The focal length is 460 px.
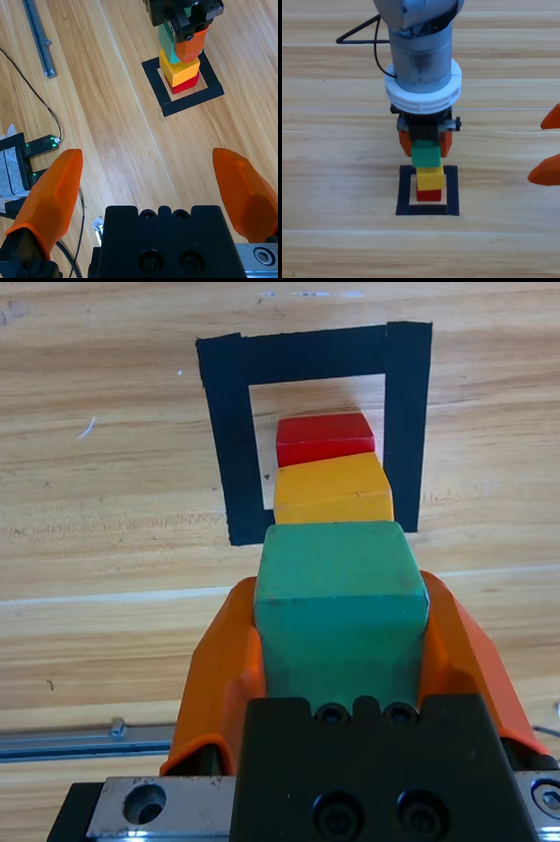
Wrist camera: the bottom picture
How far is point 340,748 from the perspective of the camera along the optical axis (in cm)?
7.0

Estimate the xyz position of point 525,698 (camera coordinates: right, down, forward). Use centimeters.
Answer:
(17.3, 9.6, 31.2)

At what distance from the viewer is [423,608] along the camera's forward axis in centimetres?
10.8

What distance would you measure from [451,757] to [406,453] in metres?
0.181

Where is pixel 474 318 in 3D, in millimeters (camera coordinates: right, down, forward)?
(84, -105, 192)

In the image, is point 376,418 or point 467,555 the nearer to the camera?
point 376,418

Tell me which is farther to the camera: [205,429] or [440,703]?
[205,429]

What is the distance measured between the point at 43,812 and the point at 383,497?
41.2 centimetres

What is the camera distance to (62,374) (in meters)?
0.211

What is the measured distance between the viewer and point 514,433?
0.710 feet

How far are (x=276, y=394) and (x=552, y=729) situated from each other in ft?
1.025

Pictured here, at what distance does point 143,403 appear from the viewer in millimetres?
216

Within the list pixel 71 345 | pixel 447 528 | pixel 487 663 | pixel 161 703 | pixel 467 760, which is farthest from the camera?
pixel 161 703

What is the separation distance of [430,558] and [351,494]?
120 mm

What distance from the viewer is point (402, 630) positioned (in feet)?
0.362

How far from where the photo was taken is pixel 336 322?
7.68 inches

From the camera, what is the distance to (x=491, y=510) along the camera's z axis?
0.238m

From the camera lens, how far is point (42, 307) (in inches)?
7.77

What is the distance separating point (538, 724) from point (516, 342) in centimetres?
27.0

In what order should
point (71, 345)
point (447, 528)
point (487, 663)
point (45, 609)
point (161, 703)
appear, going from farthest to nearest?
point (161, 703) → point (45, 609) → point (447, 528) → point (71, 345) → point (487, 663)

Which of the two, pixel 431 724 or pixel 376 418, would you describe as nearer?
pixel 431 724

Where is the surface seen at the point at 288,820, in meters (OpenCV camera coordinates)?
(0.001, 0.035, 0.061)

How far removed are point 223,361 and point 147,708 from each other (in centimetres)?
23.6
